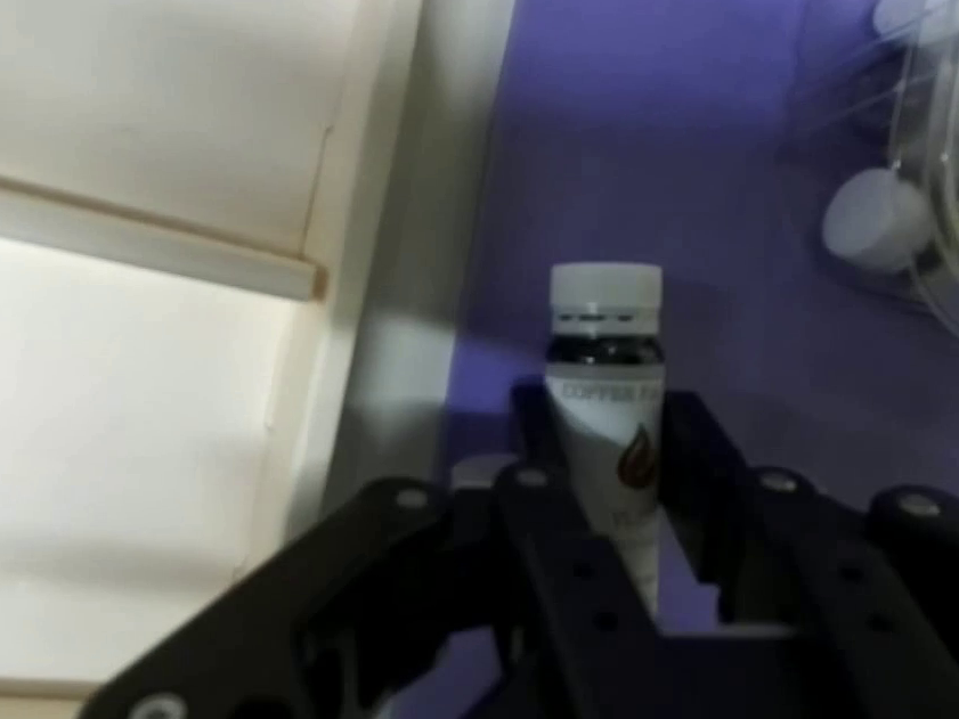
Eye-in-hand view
If the robot picked up the cap near (877, 215), it would carry it to the bottle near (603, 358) by moving it to the left in the frame.
The way the bottle must go, vertically in the frame, to land at the cap near (877, 215) is up.
